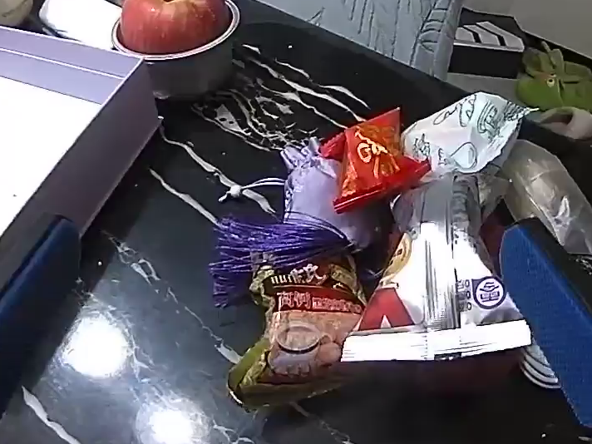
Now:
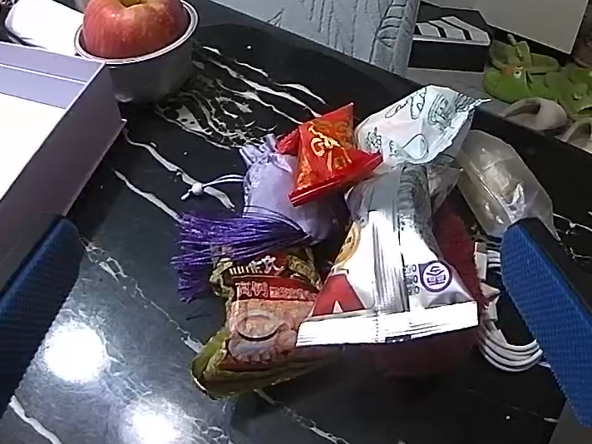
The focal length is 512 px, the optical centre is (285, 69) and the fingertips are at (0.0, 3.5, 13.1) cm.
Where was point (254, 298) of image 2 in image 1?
[296, 309]
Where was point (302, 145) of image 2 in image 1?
[347, 150]
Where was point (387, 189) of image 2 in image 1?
[440, 200]
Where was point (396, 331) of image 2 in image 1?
[445, 348]
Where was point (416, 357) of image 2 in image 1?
[460, 375]
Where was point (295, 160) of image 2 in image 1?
[340, 165]
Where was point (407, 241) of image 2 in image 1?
[460, 255]
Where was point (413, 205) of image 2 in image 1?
[467, 218]
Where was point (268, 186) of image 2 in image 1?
[312, 192]
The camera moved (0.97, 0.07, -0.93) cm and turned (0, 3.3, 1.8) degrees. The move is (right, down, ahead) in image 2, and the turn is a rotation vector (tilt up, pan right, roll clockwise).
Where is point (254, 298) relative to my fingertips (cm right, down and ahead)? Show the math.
Match in image 1: (296, 309)
Lens distortion: too large to triangulate
Depth by eye ≈ 20.5 cm
Right of the camera ≈ -1.3 cm
Down from the camera ≈ 9.9 cm
From the fingertips = (right, down, depth) - fingertips = (-1.3, 9.9, 20.5) - (0.0, 3.5, 13.1) = (-1.3, 6.4, 7.4) cm
Between the fingers? no
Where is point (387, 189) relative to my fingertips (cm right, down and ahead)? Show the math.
Match in image 1: (440, 200)
Lens distortion: too large to triangulate
Depth by eye ≈ 21.0 cm
Right of the camera ≈ 4.3 cm
Down from the camera ≈ 5.1 cm
From the fingertips = (right, down, depth) - fingertips = (4.3, 5.1, 21.0) - (0.0, 3.5, 13.1) = (4.3, 1.6, 7.9) cm
Between the fingers? no
